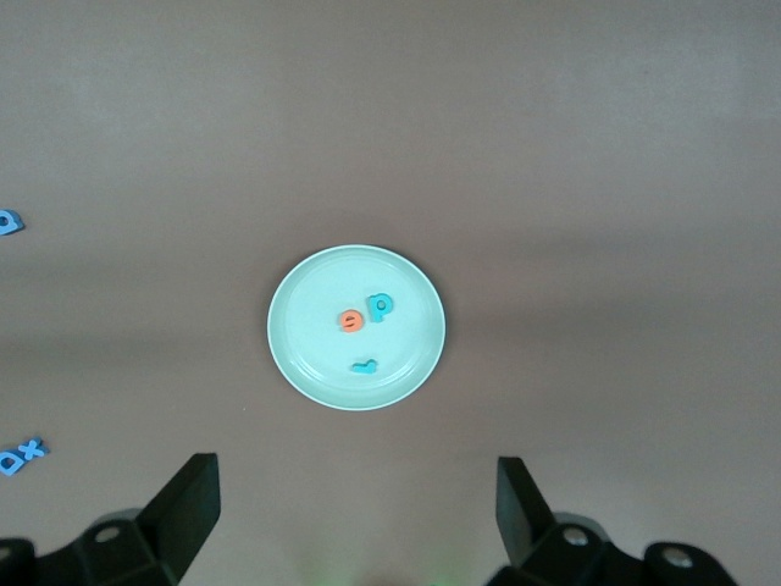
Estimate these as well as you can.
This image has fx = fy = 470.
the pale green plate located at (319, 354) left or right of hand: left
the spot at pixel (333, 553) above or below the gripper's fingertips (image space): below
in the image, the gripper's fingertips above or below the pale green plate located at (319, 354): below
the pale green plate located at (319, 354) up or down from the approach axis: down
